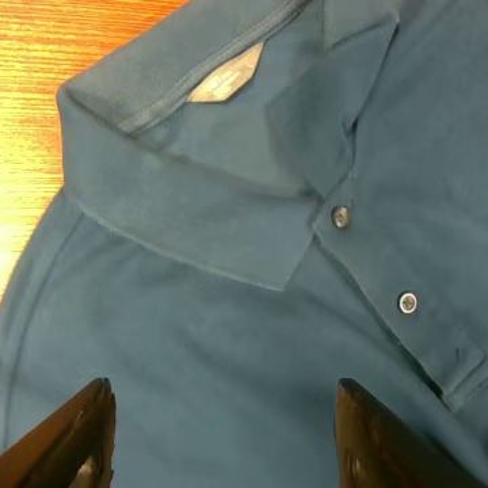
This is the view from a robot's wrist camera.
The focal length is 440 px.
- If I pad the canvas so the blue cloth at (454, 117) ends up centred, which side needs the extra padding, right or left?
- right
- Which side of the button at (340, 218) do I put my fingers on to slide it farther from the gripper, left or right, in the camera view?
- left
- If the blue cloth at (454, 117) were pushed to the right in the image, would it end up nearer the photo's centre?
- no
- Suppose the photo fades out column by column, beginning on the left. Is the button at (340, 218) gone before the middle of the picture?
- no
